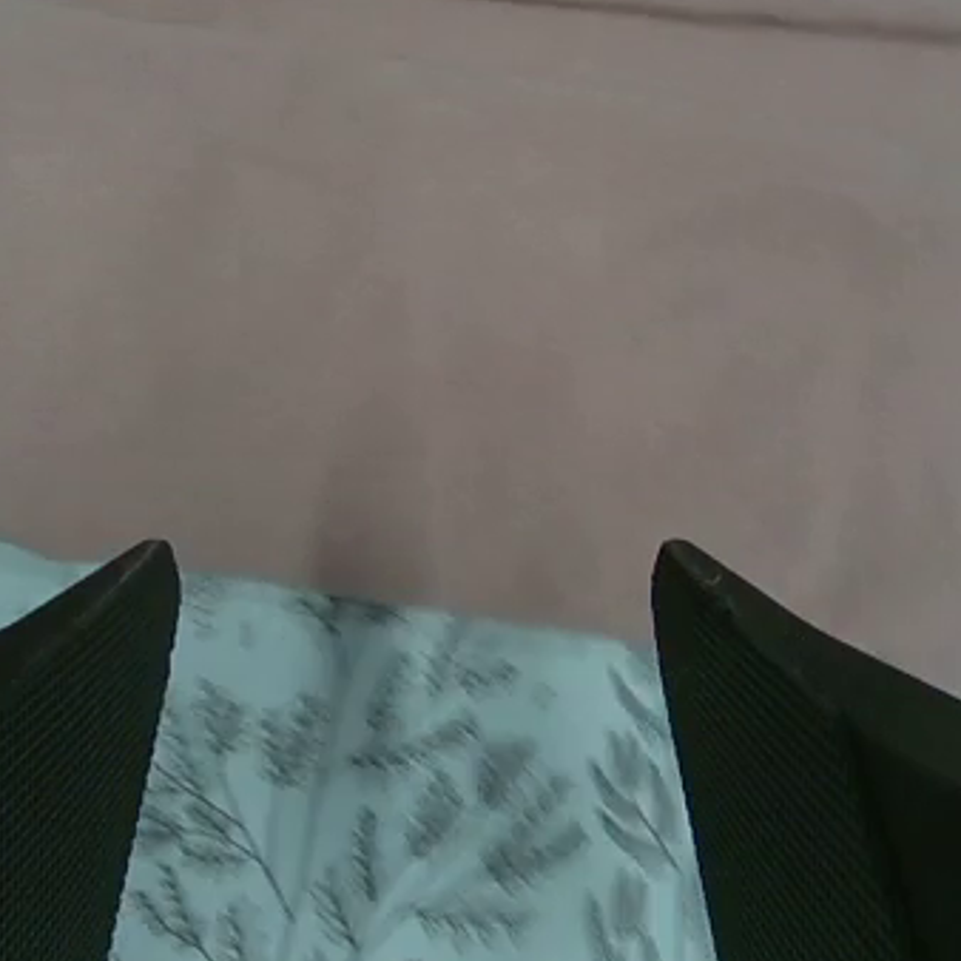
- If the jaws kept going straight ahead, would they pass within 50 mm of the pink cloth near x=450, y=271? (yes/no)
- yes
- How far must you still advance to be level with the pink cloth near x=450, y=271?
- about 89 mm
